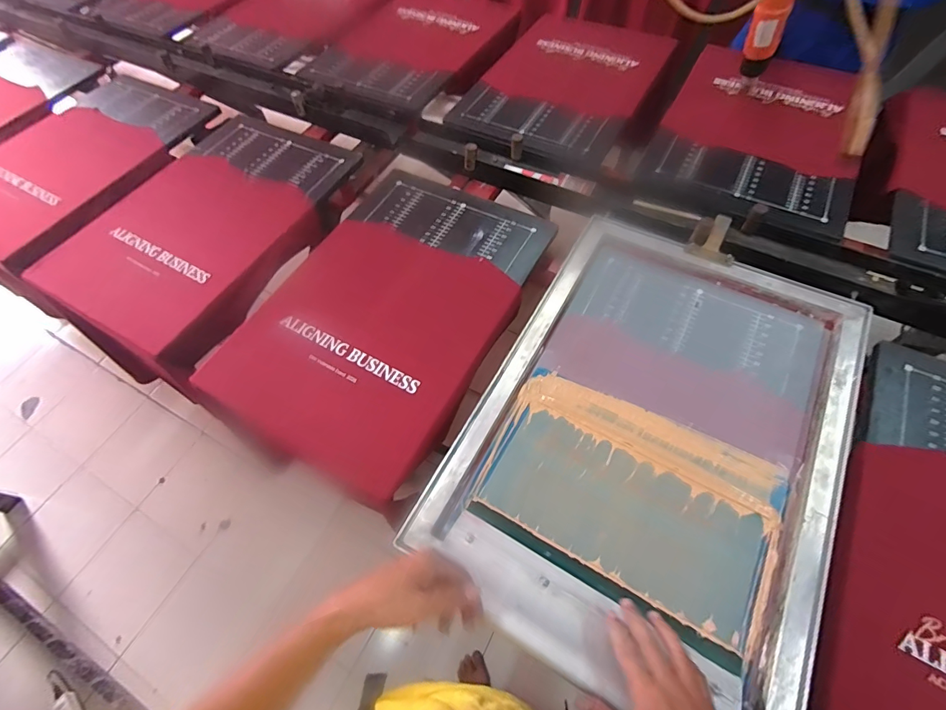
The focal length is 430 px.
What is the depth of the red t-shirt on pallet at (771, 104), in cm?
98.2
